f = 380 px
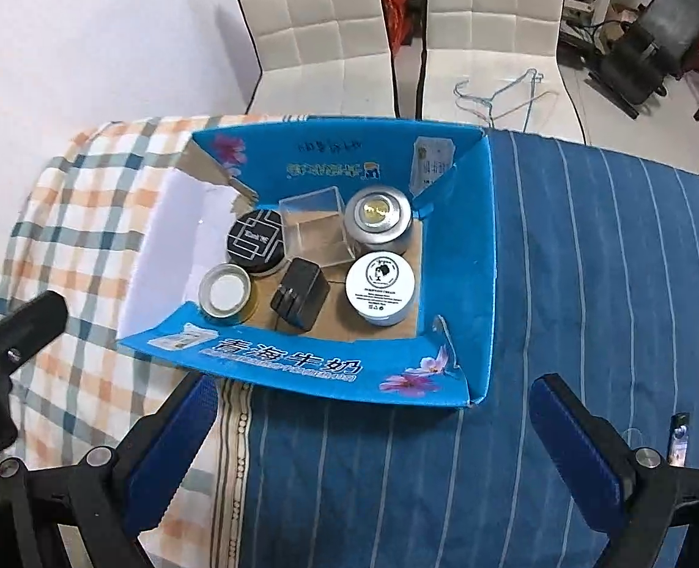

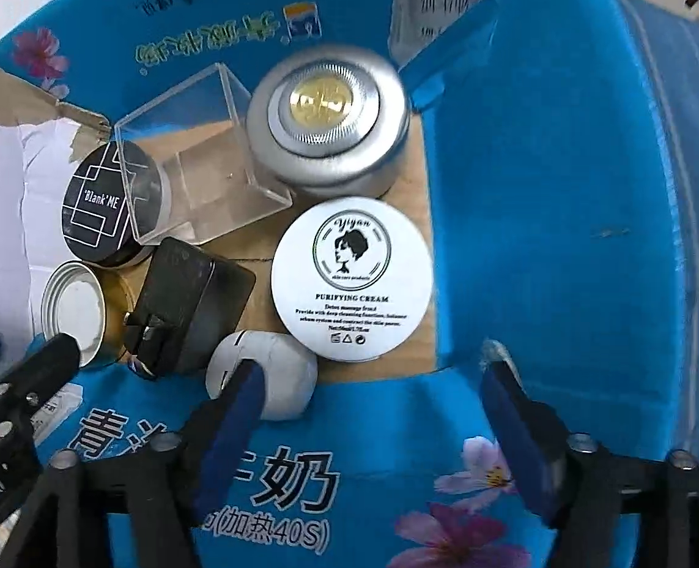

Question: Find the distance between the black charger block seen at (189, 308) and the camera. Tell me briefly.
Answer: Close to 14.9 centimetres.

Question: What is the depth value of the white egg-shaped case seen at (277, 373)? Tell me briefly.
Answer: The white egg-shaped case seen at (277, 373) sits about 16.6 centimetres away.

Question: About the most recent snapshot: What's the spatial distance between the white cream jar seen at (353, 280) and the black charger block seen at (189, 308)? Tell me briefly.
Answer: ~7.0 centimetres

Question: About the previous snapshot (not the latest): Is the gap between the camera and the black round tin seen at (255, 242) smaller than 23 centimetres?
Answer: Nope.

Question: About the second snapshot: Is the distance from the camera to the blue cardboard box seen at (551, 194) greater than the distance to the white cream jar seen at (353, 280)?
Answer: Nope.

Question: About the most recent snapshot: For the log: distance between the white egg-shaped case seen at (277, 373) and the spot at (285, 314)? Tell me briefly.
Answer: Close to 3.2 centimetres.

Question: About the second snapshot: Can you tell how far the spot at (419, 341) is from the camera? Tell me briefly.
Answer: Maybe 18.2 centimetres.

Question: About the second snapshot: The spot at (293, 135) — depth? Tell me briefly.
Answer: Maybe 13.7 centimetres.

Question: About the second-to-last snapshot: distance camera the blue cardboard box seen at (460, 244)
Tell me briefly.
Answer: I'd say 33.6 centimetres.

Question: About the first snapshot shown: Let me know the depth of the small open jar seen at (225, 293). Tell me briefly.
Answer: Estimated at 40.6 centimetres.

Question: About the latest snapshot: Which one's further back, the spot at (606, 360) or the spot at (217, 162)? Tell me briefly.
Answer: Farther: the spot at (217, 162)

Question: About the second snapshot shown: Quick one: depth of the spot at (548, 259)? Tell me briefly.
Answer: Its depth is about 12.1 centimetres.

